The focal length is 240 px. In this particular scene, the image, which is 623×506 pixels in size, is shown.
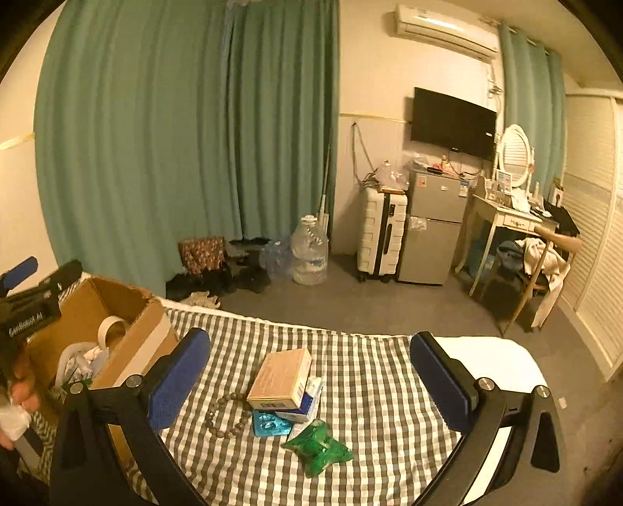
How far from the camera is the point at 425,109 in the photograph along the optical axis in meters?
1.314

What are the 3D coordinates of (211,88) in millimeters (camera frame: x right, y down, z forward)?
(-757, -1315, 1346)

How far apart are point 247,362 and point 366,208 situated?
49.54 inches

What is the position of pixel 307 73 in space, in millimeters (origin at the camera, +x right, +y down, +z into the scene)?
(-34, -1454, 1432)

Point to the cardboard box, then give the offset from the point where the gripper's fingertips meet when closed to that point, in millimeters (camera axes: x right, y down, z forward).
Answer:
[129, 331], offset (-235, 52, 104)

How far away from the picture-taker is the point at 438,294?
5.034 ft

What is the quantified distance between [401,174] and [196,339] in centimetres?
158.4

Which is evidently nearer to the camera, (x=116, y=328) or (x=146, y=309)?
(x=146, y=309)

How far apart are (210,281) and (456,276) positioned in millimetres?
1861

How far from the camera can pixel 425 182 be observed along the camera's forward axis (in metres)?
1.306

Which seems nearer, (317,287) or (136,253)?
(136,253)

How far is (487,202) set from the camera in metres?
1.316

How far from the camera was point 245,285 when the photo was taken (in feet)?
5.076

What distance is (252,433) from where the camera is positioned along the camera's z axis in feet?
0.891

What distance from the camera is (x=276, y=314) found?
53.32 inches

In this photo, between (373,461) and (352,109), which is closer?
(373,461)

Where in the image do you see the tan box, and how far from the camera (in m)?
[281, 375], 0.320 m

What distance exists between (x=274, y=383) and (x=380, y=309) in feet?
3.989

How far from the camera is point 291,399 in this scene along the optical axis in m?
0.269
